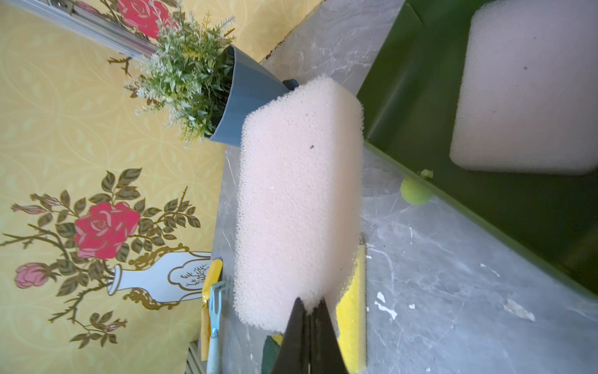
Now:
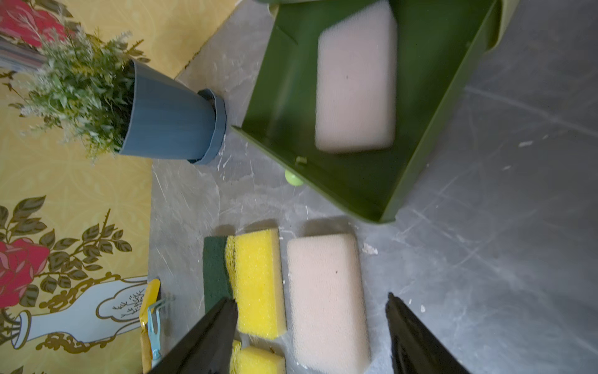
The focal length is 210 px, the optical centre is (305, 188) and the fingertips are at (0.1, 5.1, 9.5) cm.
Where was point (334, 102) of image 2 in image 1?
[492, 103]
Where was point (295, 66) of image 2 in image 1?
[416, 55]
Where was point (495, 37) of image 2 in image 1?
out of view
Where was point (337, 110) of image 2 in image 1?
[496, 114]
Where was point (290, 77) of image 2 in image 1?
[405, 68]
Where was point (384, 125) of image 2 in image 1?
[583, 143]
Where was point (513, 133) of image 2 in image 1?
out of view
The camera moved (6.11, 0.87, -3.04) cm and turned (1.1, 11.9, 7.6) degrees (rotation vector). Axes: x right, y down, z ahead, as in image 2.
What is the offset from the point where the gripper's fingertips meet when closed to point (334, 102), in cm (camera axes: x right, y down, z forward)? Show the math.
Match in image 1: (492, 103)
Lens distortion: small
Corrected for the turn = (492, 103) rotated by (-1.1, -11.9, -7.6) degrees = (414, 101)
Disparity in x = 414 − 334 = 80 px
Pixels from centre = 414 − 305 = 109 px
Depth = (focal length × move right − pixels from centre × move ahead) ÷ disparity = (210 × 6.11 − 109 × (-3.04)) ÷ 80 = (1283.1 − (-331.36)) ÷ 80 = 1614.46 ÷ 80 = 20.2 cm
Right of the camera ≈ 2.8 cm
Down from the camera ≈ -7.6 cm
Offset = (right, down, depth) − fingertips = (2.8, -7.6, 20.2) − (0.1, 5.1, 9.5) = (2.7, -12.7, 10.7) cm
Is that point where the fingertips would close? no
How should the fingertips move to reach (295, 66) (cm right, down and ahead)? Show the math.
Match in image 1: (416, 55)
Lens distortion: small
Corrected for the turn = (416, 55) rotated by (-1.1, -11.9, -7.6) degrees = (348, 60)
Disparity in x = 348 − 295 = 53 px
Pixels from centre = 348 − 305 = 43 px
Depth = (focal length × move right − pixels from centre × move ahead) ÷ disparity = (210 × 6.11 − 43 × (-3.04)) ÷ 53 = (1283.1 − (-130.72)) ÷ 53 = 1413.82 ÷ 53 = 26.7 cm
Right of the camera ≈ -1.3 cm
Down from the camera ≈ -14.5 cm
Offset = (right, down, depth) − fingertips = (-1.3, -14.5, 26.7) − (0.1, 5.1, 9.5) = (-1.4, -19.6, 17.2) cm
Is that point where the fingertips would close? no
